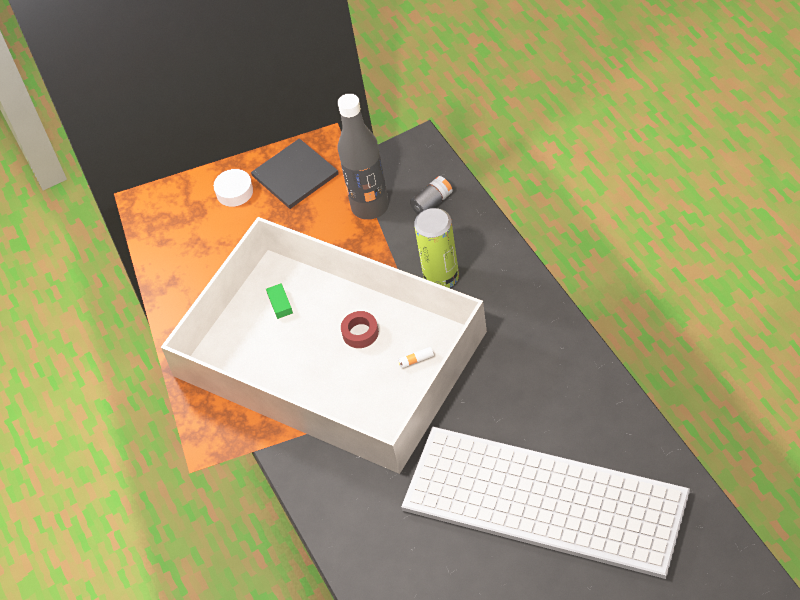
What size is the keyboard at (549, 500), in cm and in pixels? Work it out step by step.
Physical size: about 35.7 cm
Edge pixels: (417, 466), (677, 533)
Size in pixels = sqrt((677 - 417)^2 + (533 - 466)^2) = 268 px
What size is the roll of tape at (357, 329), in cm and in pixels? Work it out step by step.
Physical size: about 5.2 cm
Edge pixels: (342, 333), (377, 325)
Size in pixels = sqrt((377 - 342)^2 + (333 - 325)^2) = 36 px
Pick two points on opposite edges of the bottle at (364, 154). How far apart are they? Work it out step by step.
Physical size: about 5.8 cm
Edge pixels: (340, 160), (378, 152)
Size in pixels = sqrt((378 - 340)^2 + (160 - 152)^2) = 39 px
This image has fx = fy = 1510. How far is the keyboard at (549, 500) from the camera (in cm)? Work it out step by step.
Distance from the camera = focal length * physical size / size in pixels = 1510 * 35.7 / 268 = 201.1 cm
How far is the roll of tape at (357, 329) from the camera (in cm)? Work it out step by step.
Distance from the camera = focal length * physical size / size in pixels = 1510 * 5.2 / 36 = 218.1 cm
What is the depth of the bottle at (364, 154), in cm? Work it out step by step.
Distance from the camera = focal length * physical size / size in pixels = 1510 * 5.8 / 39 = 224.6 cm
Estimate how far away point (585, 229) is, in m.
3.114
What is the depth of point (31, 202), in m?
3.343
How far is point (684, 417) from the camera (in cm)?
282.2
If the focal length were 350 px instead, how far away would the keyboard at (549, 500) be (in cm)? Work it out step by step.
Distance from the camera = focal length * physical size / size in pixels = 350 * 35.7 / 268 = 46.6 cm
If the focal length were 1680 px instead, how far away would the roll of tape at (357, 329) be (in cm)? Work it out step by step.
Distance from the camera = focal length * physical size / size in pixels = 1680 * 5.2 / 36 = 242.7 cm
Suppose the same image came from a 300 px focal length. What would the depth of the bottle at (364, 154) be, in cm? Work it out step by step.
Distance from the camera = focal length * physical size / size in pixels = 300 * 5.8 / 39 = 44.6 cm
